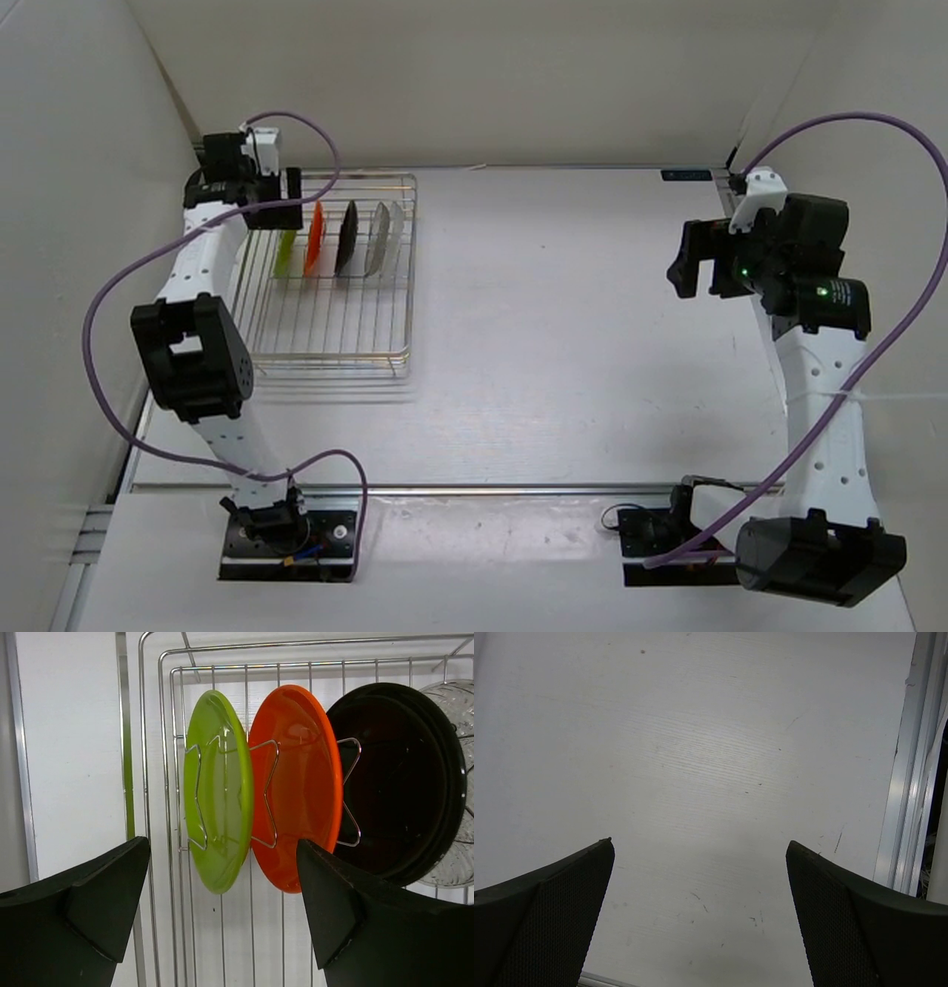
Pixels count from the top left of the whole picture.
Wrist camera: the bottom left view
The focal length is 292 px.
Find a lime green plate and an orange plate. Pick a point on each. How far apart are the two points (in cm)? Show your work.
Lime green plate: pixel (217, 791), depth ≈ 19.4 cm
Orange plate: pixel (296, 787), depth ≈ 19.6 cm
Offset in the image plane ≈ 5.3 cm
Depth offset = 19.6 - 19.4 = 0.2 cm
Straight-line distance = √(offset in the image plane² + depth offset²) = √(5.3² + 0.2²) = 5.3 cm
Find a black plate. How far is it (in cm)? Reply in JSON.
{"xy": [400, 780], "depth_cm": 18.9}
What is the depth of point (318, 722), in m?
0.163
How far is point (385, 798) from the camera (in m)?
0.199
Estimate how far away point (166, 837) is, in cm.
30.7
